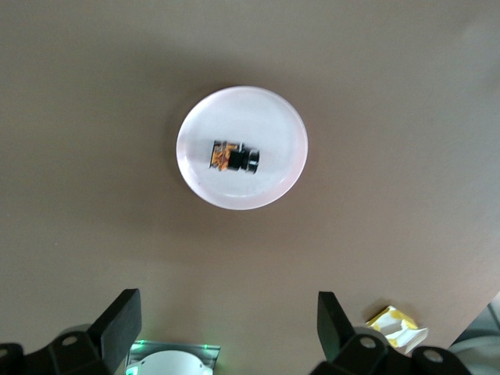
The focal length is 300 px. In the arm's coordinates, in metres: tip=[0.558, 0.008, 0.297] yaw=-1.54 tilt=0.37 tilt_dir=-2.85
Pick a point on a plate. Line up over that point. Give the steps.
Plate: at (251, 116)
Spot straight below the gripper: (220, 136)
Offset right in the image ≈ 0.044 m
Offset up in the image ≈ 0.027 m
Image right, in the arm's axes = (cos(yaw), sin(yaw)) = (cos(-1.54), sin(-1.54)) = (0.031, -1.000)
Image up, in the arm's axes = (-sin(yaw), cos(yaw)) = (1.000, 0.031)
Move = offset right × image right + offset up × image up = 0.044 × (0.031, -1.000) + 0.027 × (1.000, 0.031) = (0.028, -0.043) m
New position = tip + move = (0.558, 0.008) + (0.028, -0.043) = (0.586, -0.035) m
Distance to move = √(0.028² + (-0.043)²) = 0.051 m
Lined up already (within 0.02 m)? 0.051 ≥ 0.02, so no
